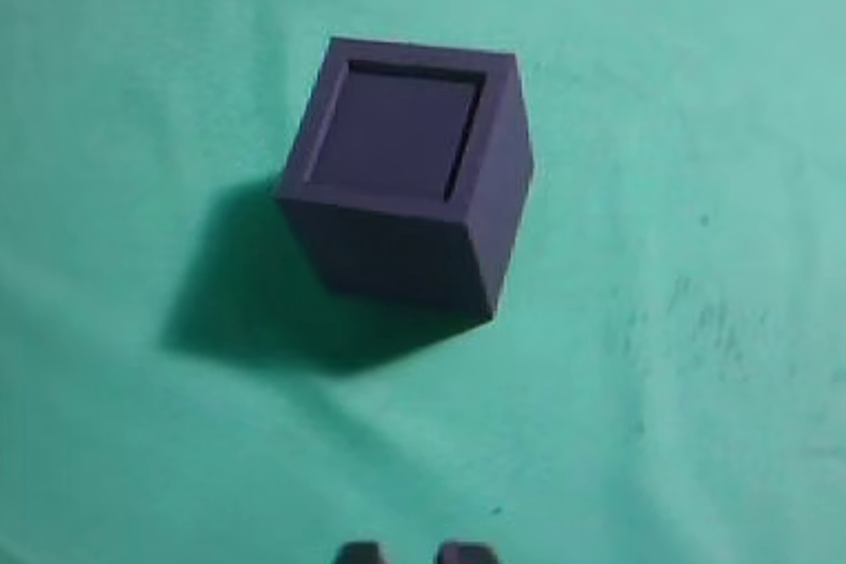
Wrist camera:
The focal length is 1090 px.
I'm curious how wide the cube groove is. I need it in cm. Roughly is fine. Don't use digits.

Six centimetres.

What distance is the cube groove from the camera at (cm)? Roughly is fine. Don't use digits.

Forty-three centimetres.

